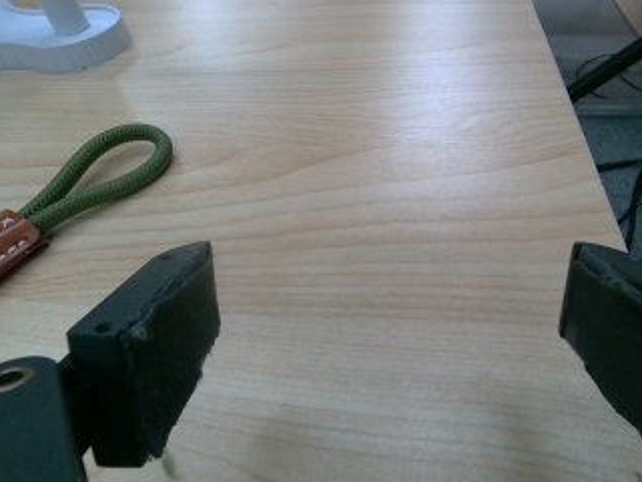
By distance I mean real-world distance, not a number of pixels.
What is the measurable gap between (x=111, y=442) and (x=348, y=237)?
0.103 meters

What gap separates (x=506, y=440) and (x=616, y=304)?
0.053 meters

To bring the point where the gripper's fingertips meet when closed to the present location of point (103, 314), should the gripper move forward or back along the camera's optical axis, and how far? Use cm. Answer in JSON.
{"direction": "back", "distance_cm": 4.1}

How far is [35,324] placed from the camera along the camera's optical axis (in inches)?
5.91

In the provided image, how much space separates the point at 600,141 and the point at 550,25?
0.757 meters

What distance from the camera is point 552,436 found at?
0.107 m

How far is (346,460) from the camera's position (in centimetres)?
11.0

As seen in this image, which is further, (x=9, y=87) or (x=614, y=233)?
(x=9, y=87)

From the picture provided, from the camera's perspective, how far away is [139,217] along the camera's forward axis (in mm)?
177

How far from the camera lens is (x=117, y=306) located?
0.237 ft

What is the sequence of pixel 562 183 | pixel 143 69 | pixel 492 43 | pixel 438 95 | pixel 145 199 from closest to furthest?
1. pixel 562 183
2. pixel 145 199
3. pixel 438 95
4. pixel 492 43
5. pixel 143 69

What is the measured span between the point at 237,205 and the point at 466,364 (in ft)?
0.341

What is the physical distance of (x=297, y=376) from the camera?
126 mm

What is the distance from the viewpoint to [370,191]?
0.564 feet

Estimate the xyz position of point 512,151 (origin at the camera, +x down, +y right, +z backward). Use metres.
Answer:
(-0.038, 0.081, -0.178)

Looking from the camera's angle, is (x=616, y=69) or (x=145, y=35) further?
(x=616, y=69)

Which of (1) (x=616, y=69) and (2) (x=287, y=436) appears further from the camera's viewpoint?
(1) (x=616, y=69)

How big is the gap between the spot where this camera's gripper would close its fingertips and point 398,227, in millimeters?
49

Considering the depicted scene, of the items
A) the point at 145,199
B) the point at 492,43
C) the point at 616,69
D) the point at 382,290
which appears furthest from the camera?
the point at 616,69

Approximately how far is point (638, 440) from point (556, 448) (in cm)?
2.1

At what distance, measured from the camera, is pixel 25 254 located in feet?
0.539

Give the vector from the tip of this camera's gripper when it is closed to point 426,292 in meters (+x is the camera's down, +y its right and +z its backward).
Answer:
(0.010, 0.017, -0.028)

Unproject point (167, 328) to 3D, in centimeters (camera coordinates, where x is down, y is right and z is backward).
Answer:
(1.5, -2.6, -7.6)

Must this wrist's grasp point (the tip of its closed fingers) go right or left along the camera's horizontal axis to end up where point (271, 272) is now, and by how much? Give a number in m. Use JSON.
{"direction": "left", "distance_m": 0.034}

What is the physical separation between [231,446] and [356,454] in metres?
0.033

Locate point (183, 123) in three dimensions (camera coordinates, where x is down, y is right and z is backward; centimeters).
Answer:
(-5.7, -6.6, -21.8)

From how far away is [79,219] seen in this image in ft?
0.594
